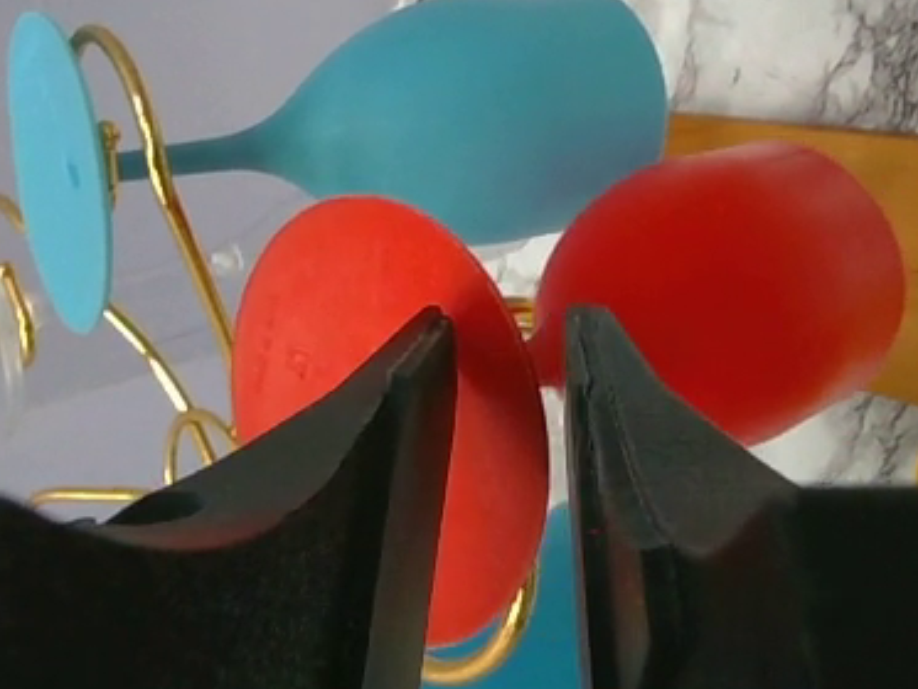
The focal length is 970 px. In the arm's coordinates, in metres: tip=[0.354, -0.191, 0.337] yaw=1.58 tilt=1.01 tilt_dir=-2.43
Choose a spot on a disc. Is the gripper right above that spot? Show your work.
Disc: at (57, 143)
Going straight down, the gripper lands at: (508, 327)
Error right in the image: about -0.138 m
Error up in the image: about 0.020 m
Image right, in the arm's axes = (cos(yaw), sin(yaw)) = (cos(1.58), sin(1.58)) = (-0.009, 1.000)
Image up, in the arm's axes = (-sin(yaw), cos(yaw)) = (-1.000, -0.009)
Move = error right * image right + error up * image up = -0.138 * (-0.009, 1.000) + 0.020 * (-1.000, -0.009) = (-0.019, -0.138) m
Goal = tip + move = (0.354, -0.191) + (-0.019, -0.138) = (0.335, -0.329) m
Length of the move = sqrt((-0.019)^2 + (-0.138)^2) = 0.139 m
Lined up (within 0.02 m)? 0.139 >= 0.02, so no
